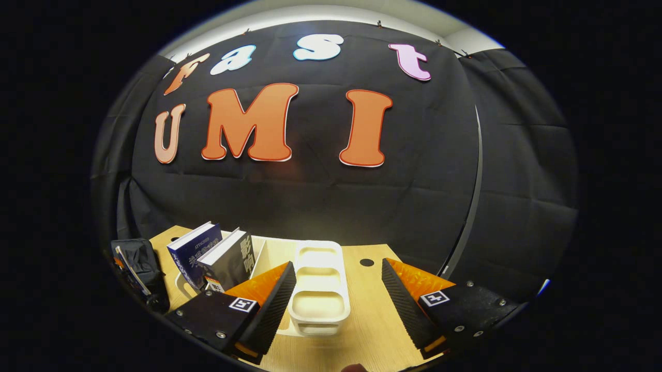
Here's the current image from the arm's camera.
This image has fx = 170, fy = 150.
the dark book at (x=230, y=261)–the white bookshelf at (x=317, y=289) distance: 15.0 cm
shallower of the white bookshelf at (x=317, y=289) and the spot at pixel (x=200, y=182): the white bookshelf at (x=317, y=289)
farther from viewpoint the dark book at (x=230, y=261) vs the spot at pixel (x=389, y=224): the spot at pixel (x=389, y=224)
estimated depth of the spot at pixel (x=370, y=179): 54.8 cm
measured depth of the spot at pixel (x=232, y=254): 22.1 cm
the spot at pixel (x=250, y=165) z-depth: 50.1 cm
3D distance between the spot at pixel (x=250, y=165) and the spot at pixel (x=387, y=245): 64.4 cm
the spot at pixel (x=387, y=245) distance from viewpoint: 65.5 cm
